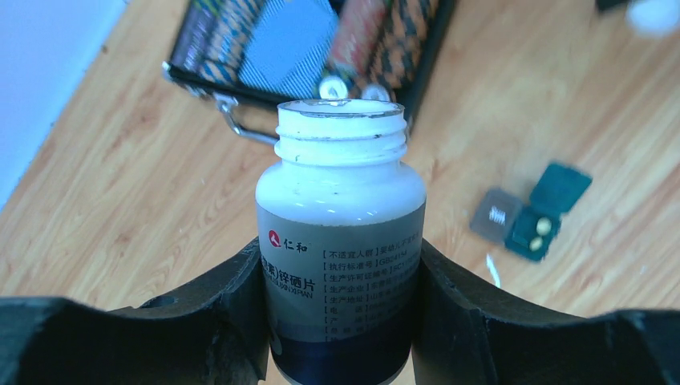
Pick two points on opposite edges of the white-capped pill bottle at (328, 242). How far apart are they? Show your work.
True size ~ 4.5 cm
Endpoints: (260, 242), (420, 242)
Size in the image = 420 - 260 = 160 px
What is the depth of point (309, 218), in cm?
8.4
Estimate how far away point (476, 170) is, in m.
0.298
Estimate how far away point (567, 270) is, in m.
0.266
